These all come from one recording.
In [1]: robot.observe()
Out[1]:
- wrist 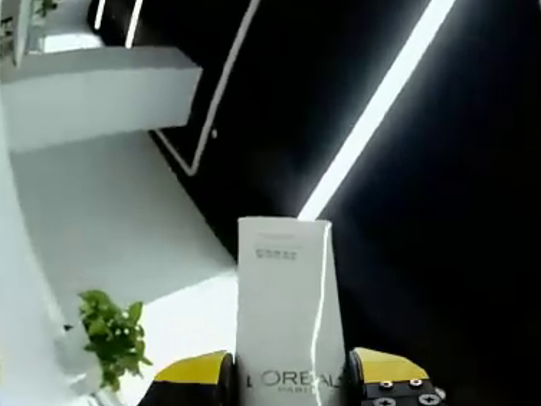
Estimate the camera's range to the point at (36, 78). 186.6 cm
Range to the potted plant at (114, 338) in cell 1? 86.4 cm
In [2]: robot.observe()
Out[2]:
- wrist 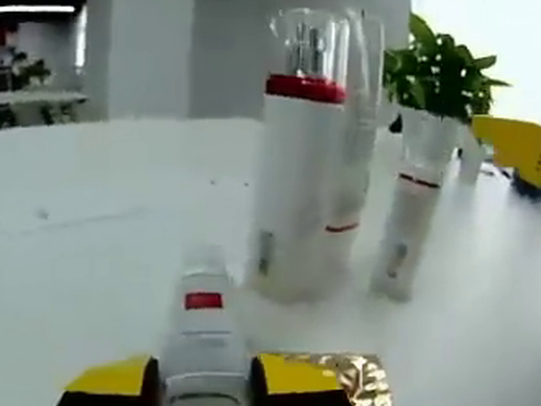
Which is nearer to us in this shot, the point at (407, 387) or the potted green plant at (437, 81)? the point at (407, 387)
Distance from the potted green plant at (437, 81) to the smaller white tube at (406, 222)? 66.7 cm
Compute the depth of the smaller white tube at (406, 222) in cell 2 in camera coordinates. 22.0 cm
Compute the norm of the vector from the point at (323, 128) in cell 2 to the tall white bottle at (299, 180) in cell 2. 3.3 cm
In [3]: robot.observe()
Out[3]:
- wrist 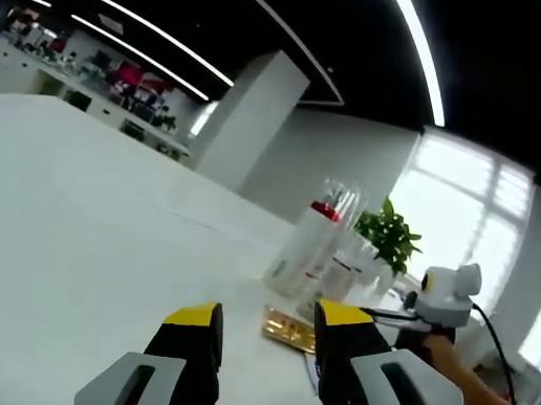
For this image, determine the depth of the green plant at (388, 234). 83.9 cm
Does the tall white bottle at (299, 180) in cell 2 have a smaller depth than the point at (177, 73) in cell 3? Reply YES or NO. YES
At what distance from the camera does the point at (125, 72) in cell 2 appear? 236.7 cm
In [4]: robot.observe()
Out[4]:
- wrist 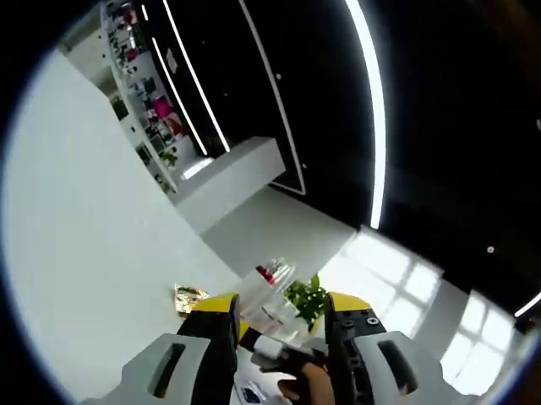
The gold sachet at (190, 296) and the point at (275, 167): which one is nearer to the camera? the gold sachet at (190, 296)
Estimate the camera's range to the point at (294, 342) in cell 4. 75.8 cm
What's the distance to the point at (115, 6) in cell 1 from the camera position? 406.5 cm
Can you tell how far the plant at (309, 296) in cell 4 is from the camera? 89.8 cm
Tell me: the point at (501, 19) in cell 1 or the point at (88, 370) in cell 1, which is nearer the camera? the point at (88, 370) in cell 1
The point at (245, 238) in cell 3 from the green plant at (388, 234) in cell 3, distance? 67.4 cm
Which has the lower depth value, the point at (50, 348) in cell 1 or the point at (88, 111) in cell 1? the point at (50, 348) in cell 1
